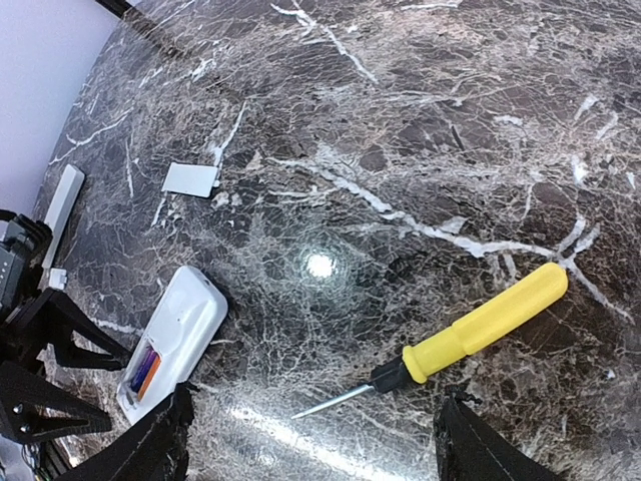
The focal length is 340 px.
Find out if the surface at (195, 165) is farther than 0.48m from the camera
no
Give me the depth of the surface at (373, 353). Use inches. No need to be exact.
6in
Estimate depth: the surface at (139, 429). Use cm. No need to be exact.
7cm
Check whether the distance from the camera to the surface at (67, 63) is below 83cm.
yes
